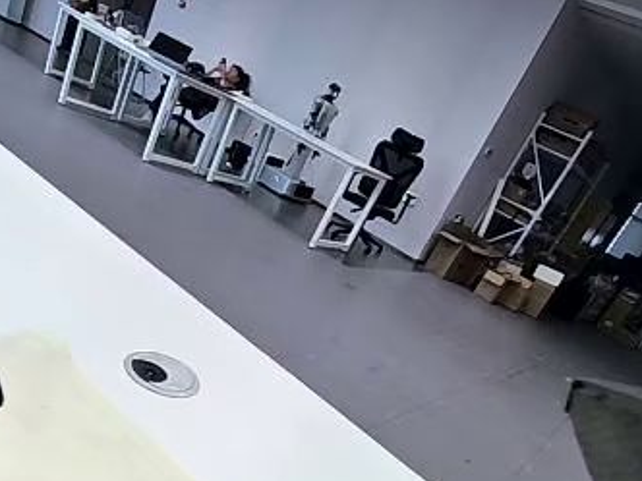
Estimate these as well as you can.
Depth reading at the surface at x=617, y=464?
0.082 m

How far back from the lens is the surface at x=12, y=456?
0.280 m

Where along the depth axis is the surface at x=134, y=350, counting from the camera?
0.440 m

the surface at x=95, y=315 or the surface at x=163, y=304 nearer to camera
the surface at x=95, y=315

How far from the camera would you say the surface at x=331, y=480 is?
0.391 m

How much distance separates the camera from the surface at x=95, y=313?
0.467 m

